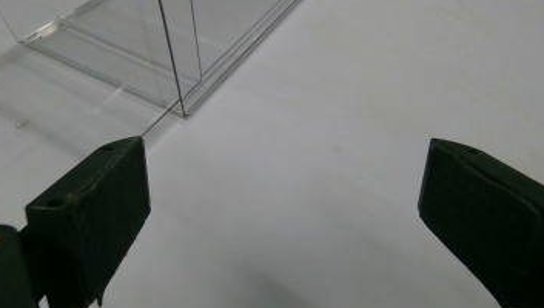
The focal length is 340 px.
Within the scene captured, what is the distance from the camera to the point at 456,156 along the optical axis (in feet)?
0.27

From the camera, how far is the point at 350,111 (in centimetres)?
21.1

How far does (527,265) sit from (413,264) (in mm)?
93

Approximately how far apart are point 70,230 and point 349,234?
0.418 feet

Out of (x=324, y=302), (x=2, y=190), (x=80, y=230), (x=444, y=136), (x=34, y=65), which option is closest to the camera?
(x=80, y=230)

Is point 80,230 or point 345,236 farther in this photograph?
point 345,236

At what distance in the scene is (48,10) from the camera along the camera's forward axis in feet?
0.76

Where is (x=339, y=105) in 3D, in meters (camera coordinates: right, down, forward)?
(0.043, -0.031, 0.213)

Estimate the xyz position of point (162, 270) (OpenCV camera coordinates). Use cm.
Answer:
(-4.8, 5.1, 14.7)

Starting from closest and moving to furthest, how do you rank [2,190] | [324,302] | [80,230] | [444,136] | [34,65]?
[80,230]
[324,302]
[2,190]
[444,136]
[34,65]

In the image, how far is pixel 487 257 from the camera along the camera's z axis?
0.07 m

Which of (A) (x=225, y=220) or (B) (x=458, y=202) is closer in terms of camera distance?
(B) (x=458, y=202)

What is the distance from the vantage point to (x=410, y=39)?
0.26m

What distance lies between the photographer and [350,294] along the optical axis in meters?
0.14

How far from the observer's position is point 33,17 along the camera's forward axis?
22.5 centimetres

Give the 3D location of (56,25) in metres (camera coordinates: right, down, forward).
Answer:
(-0.162, -0.097, 0.240)

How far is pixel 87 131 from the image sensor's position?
191 millimetres

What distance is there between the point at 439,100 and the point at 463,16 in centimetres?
11.6

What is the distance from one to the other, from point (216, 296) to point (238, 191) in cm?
5.1

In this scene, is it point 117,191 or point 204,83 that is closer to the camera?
point 117,191

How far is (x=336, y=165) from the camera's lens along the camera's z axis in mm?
185

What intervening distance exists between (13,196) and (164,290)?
96mm

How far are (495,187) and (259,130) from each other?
0.454 feet
